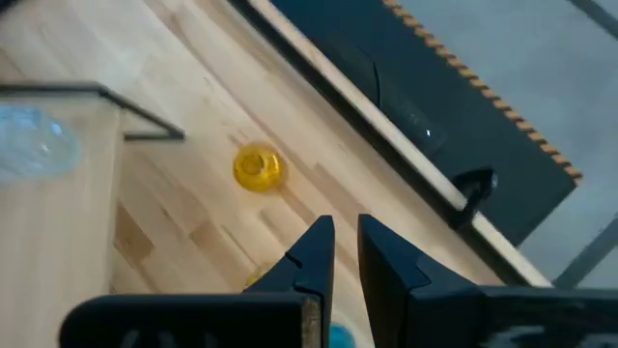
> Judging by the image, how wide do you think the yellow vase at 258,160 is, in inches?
2.3 in
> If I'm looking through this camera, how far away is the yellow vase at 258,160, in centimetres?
35.4 cm
